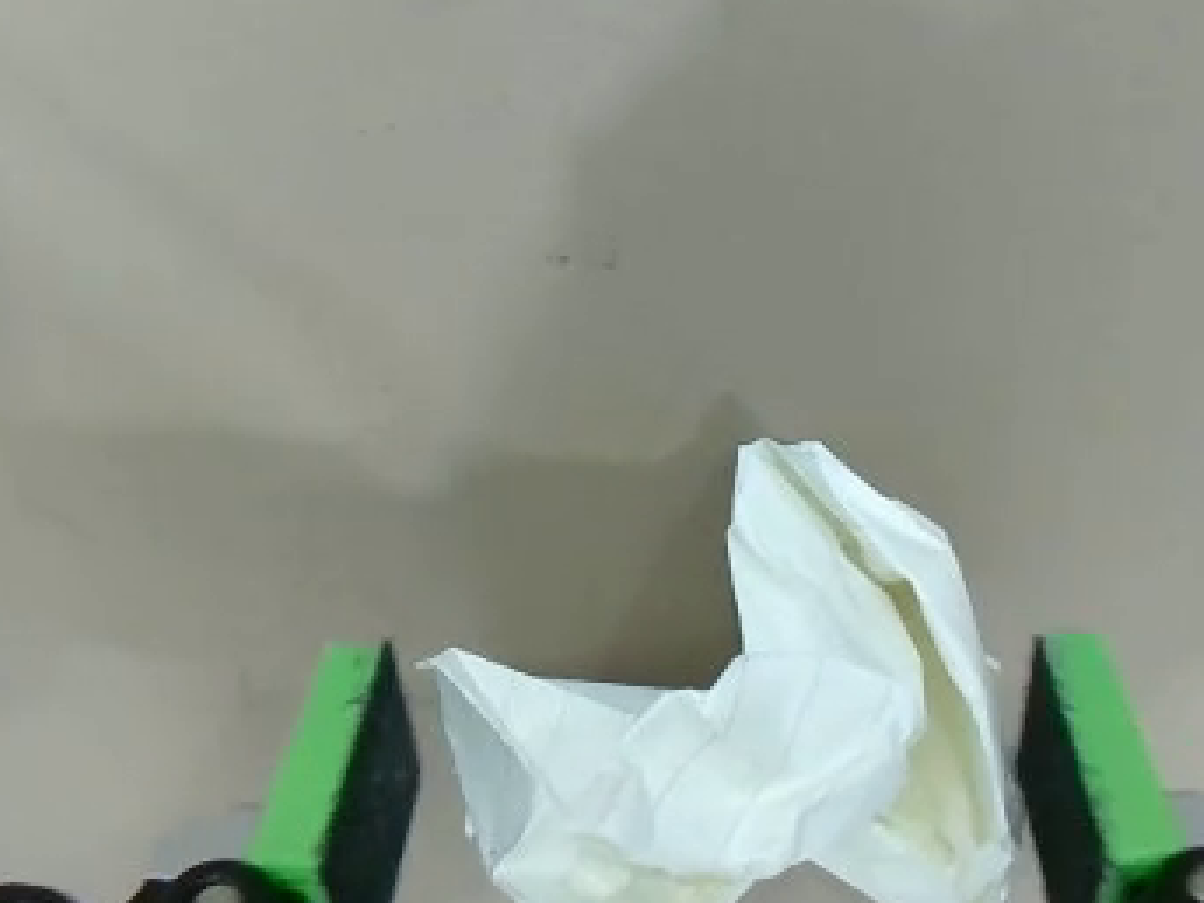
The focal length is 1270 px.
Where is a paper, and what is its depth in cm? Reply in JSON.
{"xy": [624, 806], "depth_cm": 11.6}
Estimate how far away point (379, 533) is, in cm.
15.9
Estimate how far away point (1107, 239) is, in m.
0.146
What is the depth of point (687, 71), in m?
0.140
